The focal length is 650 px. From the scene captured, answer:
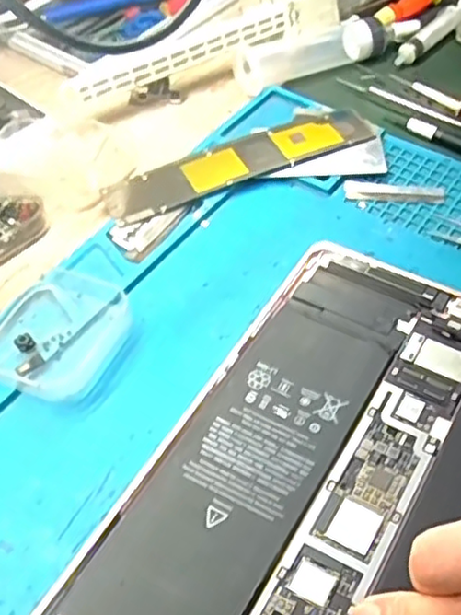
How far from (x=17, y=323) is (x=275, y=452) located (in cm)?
14.5

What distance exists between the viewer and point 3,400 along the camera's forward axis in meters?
0.308

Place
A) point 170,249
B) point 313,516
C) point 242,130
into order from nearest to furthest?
point 313,516
point 170,249
point 242,130

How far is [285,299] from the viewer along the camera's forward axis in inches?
12.98

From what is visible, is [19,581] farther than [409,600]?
Yes

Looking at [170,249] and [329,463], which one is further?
[170,249]

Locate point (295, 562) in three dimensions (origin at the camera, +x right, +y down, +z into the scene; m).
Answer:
(0.025, 0.099, 0.245)

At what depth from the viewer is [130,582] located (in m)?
0.247

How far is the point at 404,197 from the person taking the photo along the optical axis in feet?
1.226

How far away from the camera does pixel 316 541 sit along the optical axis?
248 mm

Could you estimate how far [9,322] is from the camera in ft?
1.106

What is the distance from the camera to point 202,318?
0.333 meters

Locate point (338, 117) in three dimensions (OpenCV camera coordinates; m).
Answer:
(0.070, -0.119, 0.417)

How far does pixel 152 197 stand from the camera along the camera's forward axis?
38.6 cm

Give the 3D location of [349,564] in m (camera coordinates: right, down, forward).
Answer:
(0.046, 0.100, 0.241)

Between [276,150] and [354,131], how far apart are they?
0.170 ft

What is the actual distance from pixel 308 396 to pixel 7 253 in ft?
0.617

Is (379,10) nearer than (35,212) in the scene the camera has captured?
No

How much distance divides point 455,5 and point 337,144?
0.608 ft

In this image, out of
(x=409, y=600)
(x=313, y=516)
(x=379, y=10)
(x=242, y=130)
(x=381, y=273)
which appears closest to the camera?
(x=409, y=600)

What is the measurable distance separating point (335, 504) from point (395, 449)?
3.7 cm

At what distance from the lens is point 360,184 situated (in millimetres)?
384

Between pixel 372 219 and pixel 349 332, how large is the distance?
0.281 feet
